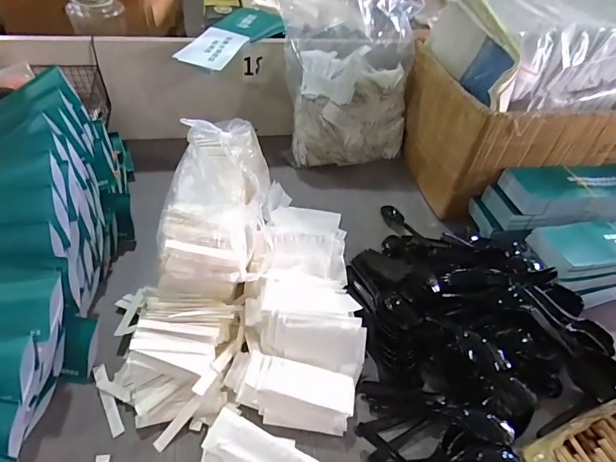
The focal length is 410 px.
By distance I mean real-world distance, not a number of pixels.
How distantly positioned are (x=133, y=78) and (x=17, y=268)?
1.488 ft

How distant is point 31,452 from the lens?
16.47 inches

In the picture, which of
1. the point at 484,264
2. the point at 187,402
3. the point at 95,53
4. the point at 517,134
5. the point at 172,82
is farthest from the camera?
the point at 172,82

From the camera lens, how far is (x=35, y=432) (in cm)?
43.1

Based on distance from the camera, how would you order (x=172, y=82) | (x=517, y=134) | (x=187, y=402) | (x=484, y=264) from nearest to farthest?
(x=187, y=402)
(x=484, y=264)
(x=517, y=134)
(x=172, y=82)

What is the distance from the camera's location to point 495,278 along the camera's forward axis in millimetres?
553

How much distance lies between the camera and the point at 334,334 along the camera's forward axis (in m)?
0.498

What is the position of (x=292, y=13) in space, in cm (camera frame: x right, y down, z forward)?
(-4.7, -66.1, 125.7)

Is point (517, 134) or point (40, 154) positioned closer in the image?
point (40, 154)

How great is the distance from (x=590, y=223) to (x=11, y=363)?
77.9 centimetres

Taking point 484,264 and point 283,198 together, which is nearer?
point 484,264

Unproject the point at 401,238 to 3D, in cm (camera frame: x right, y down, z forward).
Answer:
(15.7, 1.4, 69.4)

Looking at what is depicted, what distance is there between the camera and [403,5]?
0.770 metres

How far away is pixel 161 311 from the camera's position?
19.38 inches

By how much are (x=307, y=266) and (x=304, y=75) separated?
385mm

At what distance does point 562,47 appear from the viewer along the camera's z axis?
1.986 ft

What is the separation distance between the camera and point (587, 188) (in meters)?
0.653

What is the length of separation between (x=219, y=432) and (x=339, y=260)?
0.892 ft

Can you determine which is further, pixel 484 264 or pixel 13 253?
pixel 484 264

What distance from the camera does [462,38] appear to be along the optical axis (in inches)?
26.84

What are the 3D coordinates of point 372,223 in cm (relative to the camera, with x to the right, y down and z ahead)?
(11.3, -1.2, 71.7)

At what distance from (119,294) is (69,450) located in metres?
0.206

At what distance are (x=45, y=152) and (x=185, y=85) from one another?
38.5cm
